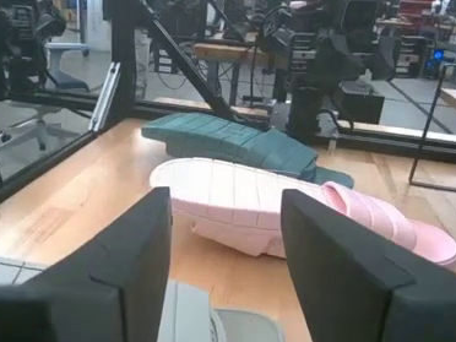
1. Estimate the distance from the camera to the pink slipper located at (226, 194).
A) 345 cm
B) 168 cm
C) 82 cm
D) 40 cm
D) 40 cm
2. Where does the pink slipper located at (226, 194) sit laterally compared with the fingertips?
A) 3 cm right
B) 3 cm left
A) 3 cm right
